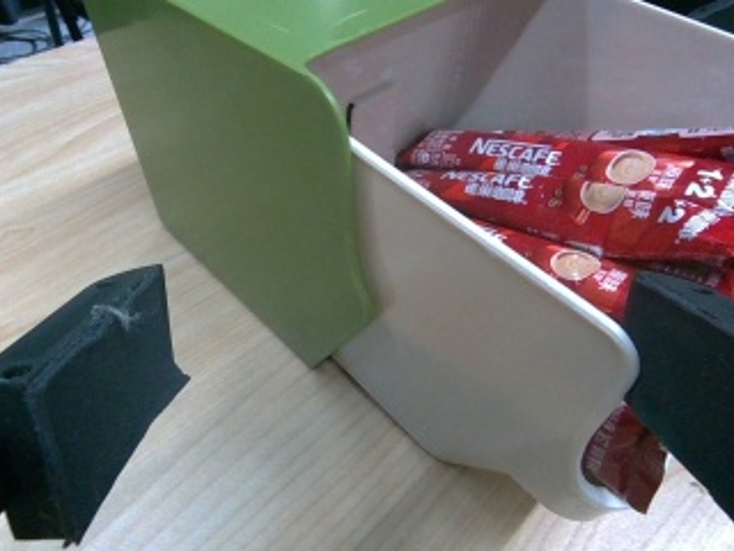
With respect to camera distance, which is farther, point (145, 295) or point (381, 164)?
point (381, 164)

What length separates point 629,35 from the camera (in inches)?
7.13

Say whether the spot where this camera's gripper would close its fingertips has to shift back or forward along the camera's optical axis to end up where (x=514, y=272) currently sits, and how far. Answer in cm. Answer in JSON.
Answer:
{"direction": "back", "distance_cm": 2.6}

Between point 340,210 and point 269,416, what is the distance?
4.08 inches

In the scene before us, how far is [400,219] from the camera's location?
10.6 centimetres

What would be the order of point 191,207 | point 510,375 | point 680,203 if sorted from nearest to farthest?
point 510,375
point 680,203
point 191,207

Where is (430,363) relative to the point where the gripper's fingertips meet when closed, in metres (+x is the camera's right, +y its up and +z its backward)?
(0.013, -0.018, -0.032)

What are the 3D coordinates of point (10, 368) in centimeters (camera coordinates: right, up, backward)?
(-4.4, -1.1, -5.9)

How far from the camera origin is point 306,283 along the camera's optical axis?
16.5cm

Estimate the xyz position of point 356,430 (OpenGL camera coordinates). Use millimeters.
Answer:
(-4, -59, -191)

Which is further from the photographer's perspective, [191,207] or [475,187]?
[191,207]

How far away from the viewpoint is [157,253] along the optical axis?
0.806ft

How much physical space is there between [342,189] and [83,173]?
23.4cm

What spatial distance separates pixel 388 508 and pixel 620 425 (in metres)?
0.092

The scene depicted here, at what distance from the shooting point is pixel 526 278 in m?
0.087

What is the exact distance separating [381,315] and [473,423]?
0.135 feet

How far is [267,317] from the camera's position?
0.212 metres

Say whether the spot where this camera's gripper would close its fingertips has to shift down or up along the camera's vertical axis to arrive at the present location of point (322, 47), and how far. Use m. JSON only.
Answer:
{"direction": "up", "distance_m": 0.062}

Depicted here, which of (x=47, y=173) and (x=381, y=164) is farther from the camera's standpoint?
(x=47, y=173)

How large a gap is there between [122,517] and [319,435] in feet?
0.242

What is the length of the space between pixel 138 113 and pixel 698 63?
8.02 inches

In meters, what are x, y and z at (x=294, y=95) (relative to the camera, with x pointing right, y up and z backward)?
(-0.017, 0.041, -0.114)

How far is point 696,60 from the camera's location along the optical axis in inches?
6.72

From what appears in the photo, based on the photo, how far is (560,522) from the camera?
172 mm

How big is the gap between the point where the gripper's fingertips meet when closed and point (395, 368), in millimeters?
55

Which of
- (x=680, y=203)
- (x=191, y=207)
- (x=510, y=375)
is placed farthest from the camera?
(x=191, y=207)

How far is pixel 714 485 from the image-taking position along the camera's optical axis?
2.87 inches
